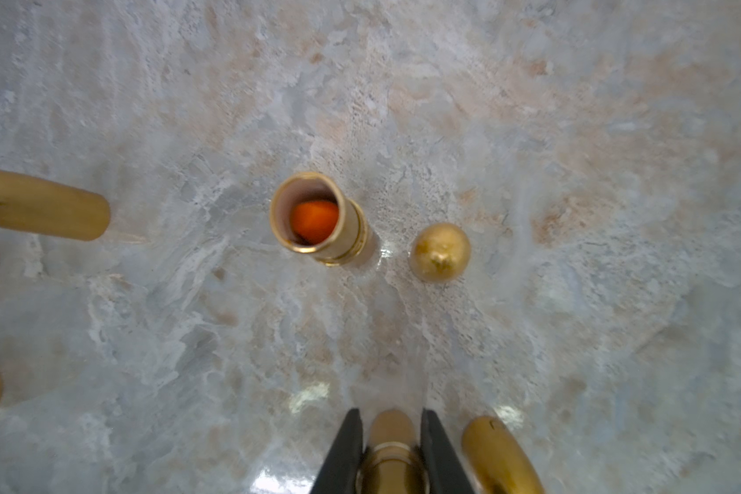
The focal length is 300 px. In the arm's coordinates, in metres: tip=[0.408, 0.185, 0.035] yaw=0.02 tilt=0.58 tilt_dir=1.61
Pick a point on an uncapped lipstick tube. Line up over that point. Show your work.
Uncapped lipstick tube: pixel (391, 476)
Where the gripper would land: (398, 424)
Error right in the picture ≈ -0.002 m
Error up in the picture ≈ -0.002 m
Picture right, in the arm's axes = (cos(yaw), sin(yaw)) = (cos(0.02), sin(0.02)) = (1.000, 0.020)
Picture up, in the arm's axes = (-sin(yaw), cos(yaw)) = (-0.020, 1.000)
Move = error right × picture right + error up × picture up = -0.002 × (1.000, 0.020) + (-0.002) × (-0.020, 1.000) = (-0.002, -0.002) m
Goal = tip + move = (0.408, 0.185) + (-0.002, -0.002) = (0.406, 0.183) m
Length of the move = √((-0.002)² + (-0.002)²) = 0.003 m
Lined up before moving (within 0.02 m)? 0.003 < 0.02, so yes
